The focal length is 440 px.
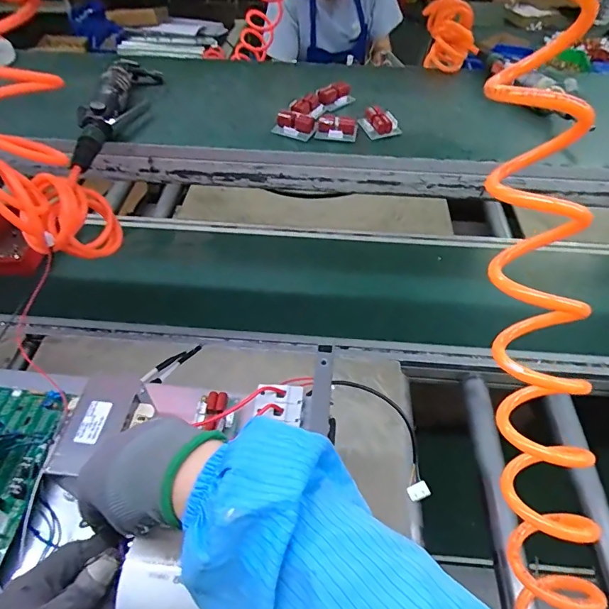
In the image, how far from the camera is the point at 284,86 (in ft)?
2.336

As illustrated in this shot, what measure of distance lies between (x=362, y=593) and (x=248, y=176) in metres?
0.510

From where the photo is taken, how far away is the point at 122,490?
0.290m

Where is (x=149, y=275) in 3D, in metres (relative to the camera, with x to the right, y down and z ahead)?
(-0.361, -0.067, 1.015)

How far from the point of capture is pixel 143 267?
3.300ft

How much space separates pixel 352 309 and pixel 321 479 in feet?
2.226

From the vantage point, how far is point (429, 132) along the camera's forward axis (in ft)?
1.984

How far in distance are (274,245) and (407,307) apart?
0.360m

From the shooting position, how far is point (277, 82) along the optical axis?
71.1cm

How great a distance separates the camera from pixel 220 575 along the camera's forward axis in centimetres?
24.3

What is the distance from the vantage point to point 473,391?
0.830 meters

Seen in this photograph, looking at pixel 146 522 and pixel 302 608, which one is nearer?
pixel 302 608

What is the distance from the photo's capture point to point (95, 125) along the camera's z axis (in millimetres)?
568

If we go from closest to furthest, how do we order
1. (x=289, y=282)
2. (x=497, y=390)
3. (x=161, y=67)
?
(x=161, y=67)
(x=497, y=390)
(x=289, y=282)

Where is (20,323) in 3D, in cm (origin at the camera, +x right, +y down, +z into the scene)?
(-54.9, 3.6, 84.4)

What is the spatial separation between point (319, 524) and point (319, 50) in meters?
1.456

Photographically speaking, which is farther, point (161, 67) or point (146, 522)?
point (161, 67)

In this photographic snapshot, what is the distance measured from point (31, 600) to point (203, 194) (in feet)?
3.000

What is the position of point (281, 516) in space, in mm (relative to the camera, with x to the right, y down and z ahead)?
(-13, 116, 238)

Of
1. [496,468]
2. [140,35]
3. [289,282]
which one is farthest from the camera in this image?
[140,35]

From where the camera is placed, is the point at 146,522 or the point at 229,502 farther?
the point at 146,522

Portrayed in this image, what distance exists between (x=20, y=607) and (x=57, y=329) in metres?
0.628

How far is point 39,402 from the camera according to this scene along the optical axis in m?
0.471
